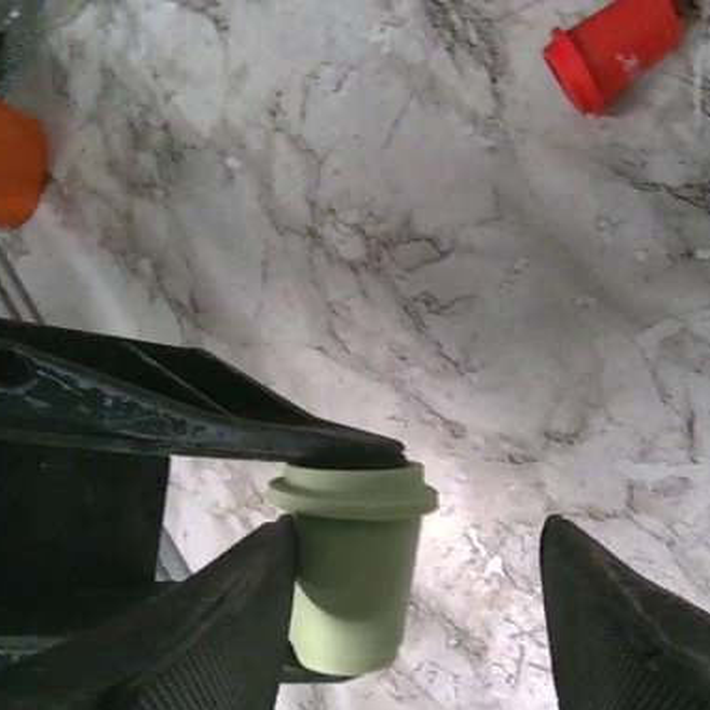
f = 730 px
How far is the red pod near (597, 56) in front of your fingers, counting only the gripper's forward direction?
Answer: 19.5 centimeters or so.
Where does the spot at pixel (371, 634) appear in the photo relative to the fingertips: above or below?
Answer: The spot at pixel (371, 634) appears below the fingertips in the photo.
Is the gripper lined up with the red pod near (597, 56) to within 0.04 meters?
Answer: no
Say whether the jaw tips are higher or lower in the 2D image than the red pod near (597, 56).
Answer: In the 2D image, the jaw tips appear lower than the red pod near (597, 56).
